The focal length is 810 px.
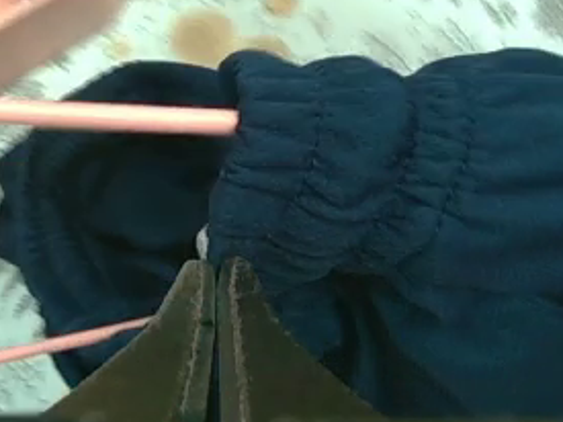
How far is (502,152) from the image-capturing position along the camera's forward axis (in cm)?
24.9

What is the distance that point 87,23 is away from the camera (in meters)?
0.475

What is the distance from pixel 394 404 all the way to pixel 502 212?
0.255 ft

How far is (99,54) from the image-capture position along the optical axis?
1.620 feet

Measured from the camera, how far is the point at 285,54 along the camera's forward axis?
494mm

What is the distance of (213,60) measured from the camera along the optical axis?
492mm

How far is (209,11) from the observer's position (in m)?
0.500

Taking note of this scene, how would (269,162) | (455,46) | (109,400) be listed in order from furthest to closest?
(455,46) → (269,162) → (109,400)

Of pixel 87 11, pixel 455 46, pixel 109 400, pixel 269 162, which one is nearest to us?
pixel 109 400

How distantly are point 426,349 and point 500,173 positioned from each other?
0.063 meters

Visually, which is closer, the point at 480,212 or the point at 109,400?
the point at 109,400

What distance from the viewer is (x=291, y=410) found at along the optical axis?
8.1cm

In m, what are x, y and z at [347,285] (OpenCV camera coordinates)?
(0.022, 0.025, 0.278)

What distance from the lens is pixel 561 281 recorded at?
0.857 feet

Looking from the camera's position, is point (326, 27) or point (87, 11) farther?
point (326, 27)

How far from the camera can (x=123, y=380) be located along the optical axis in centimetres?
8.8

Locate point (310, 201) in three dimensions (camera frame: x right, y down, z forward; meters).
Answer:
(0.008, -0.003, 0.244)

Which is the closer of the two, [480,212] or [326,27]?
[480,212]

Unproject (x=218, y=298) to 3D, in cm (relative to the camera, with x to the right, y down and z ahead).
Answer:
(-1.0, 1.3, 12.2)

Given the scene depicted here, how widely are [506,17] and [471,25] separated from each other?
0.022 m

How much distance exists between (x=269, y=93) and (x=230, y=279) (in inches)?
4.82

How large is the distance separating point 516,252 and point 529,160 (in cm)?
2.9
